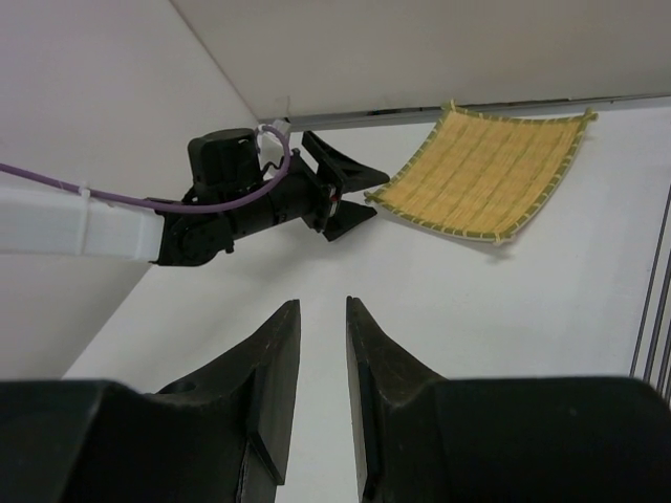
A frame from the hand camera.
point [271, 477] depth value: 8.1 cm
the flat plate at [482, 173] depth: 53.5 cm
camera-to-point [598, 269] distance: 39.5 cm
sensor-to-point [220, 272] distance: 66.0 cm
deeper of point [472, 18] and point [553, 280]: point [472, 18]
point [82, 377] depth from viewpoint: 64.9 cm
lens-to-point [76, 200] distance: 35.2 cm
